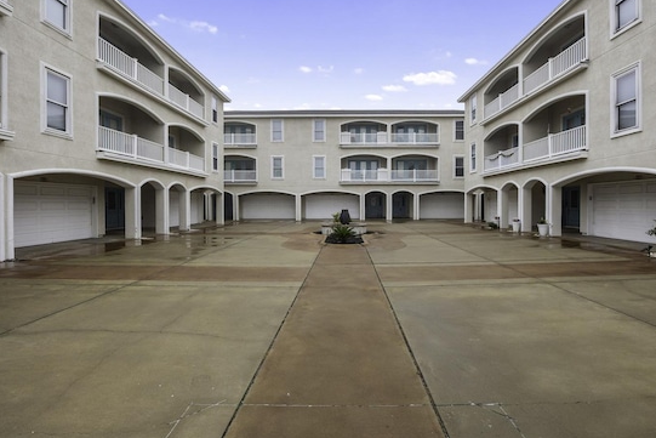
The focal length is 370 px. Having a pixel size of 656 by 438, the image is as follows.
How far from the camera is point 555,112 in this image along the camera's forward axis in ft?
61.3

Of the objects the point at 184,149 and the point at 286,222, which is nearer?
the point at 184,149

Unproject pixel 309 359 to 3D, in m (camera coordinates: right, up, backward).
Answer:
(-0.20, -1.58, -4.25)

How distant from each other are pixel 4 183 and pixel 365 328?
1179 centimetres

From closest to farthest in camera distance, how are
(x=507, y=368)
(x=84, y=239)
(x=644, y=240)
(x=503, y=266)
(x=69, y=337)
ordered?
(x=507, y=368) → (x=69, y=337) → (x=503, y=266) → (x=644, y=240) → (x=84, y=239)

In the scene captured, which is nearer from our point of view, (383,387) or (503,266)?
(383,387)

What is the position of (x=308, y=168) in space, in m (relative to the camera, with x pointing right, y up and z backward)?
(-1.69, 4.57, -33.16)

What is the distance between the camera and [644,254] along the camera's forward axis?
11.4m

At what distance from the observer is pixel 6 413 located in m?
3.31

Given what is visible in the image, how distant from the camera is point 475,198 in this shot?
102ft

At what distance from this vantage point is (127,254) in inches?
500

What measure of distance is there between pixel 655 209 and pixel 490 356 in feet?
47.7

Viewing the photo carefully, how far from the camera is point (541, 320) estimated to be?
5370mm

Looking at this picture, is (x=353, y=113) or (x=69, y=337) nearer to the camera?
(x=69, y=337)

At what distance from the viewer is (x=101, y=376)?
3918 millimetres

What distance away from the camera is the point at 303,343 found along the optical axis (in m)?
4.71

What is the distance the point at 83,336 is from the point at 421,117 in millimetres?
31762

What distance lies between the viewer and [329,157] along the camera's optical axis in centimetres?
3311

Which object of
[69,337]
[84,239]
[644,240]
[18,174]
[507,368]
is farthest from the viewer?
[84,239]

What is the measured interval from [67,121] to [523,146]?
806 inches

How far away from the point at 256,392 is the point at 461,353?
2347 millimetres

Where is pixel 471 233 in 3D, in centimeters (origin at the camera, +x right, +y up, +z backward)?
(759, -76, -1942)

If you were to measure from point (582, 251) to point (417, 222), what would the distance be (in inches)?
688
